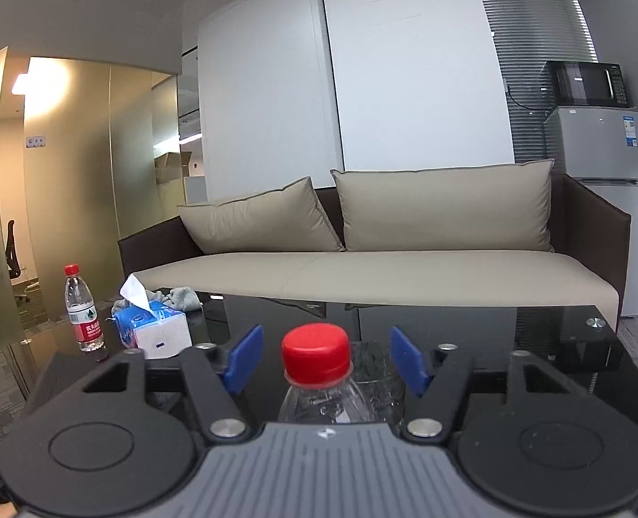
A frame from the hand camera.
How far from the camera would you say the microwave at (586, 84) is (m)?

1.19 metres.

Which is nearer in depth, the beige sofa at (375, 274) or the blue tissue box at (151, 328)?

The blue tissue box.

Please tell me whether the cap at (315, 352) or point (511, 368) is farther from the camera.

The cap at (315, 352).

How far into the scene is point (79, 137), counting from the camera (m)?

2.54 metres.

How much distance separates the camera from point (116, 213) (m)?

3.07 metres.

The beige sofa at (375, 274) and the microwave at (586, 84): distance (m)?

1.59 metres.

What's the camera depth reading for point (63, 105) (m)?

2.29 metres.

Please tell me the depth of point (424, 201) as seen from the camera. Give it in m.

1.40 metres.

